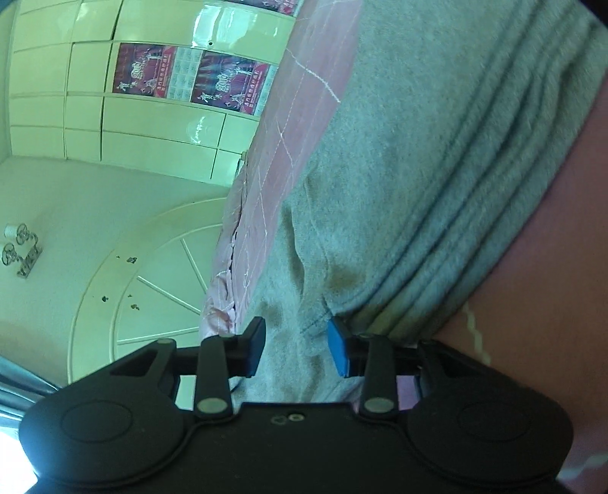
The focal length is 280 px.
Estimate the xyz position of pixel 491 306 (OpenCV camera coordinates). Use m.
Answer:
(0.070, 0.017, 0.085)

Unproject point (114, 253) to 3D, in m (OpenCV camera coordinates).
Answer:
(-0.985, -0.030, 1.294)

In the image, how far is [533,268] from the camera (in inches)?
2.77

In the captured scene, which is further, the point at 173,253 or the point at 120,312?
the point at 173,253

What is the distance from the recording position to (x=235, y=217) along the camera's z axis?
1.212 meters

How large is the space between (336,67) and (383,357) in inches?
15.26

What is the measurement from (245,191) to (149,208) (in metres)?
0.809

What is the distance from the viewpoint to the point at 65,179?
151.7 centimetres

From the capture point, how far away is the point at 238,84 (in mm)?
1602

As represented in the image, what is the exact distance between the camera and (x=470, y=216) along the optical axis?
0.286 feet

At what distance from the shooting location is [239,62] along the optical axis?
1.490m

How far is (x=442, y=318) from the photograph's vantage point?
10.0 centimetres

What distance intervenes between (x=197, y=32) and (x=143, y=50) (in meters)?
0.385

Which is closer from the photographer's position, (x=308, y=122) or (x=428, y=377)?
(x=428, y=377)

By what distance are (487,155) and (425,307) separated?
0.204 feet

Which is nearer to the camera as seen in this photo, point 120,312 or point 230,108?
point 120,312

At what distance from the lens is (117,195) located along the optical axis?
1617 millimetres

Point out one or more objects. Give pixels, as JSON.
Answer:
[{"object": "pants", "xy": [437, 171]}]
